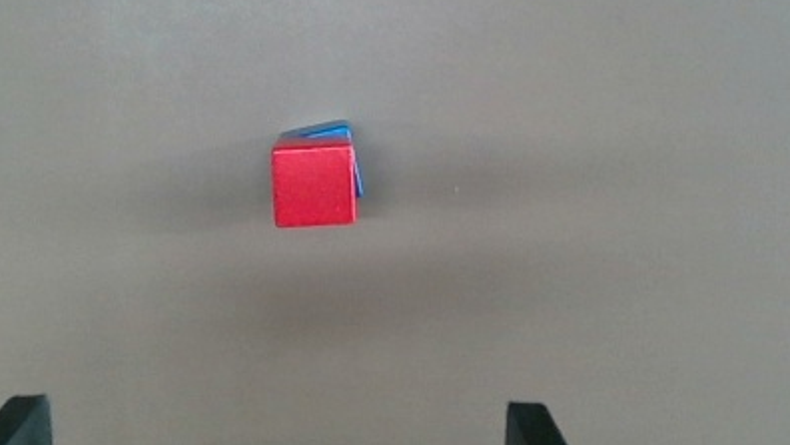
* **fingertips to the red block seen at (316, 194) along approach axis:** 11.7 inches
